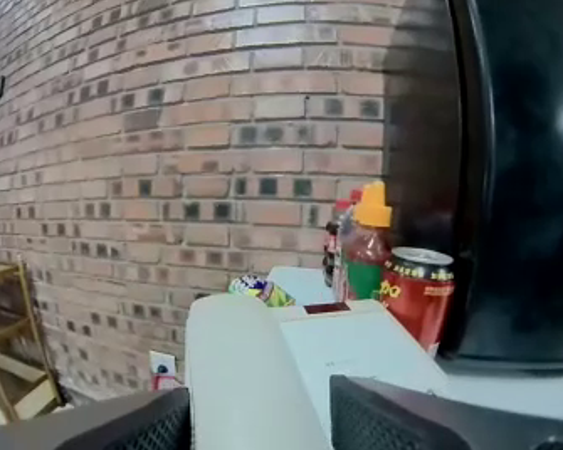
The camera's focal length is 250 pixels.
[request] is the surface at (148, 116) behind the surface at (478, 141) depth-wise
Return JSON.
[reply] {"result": true}
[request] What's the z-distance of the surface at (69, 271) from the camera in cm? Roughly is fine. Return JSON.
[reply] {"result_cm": 69}
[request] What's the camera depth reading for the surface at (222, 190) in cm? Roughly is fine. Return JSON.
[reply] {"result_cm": 60}
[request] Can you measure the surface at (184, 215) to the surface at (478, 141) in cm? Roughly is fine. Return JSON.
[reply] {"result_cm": 60}
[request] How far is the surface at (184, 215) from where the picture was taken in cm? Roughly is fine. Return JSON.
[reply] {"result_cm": 62}
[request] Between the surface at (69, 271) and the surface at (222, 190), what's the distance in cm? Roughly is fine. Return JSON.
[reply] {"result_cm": 63}
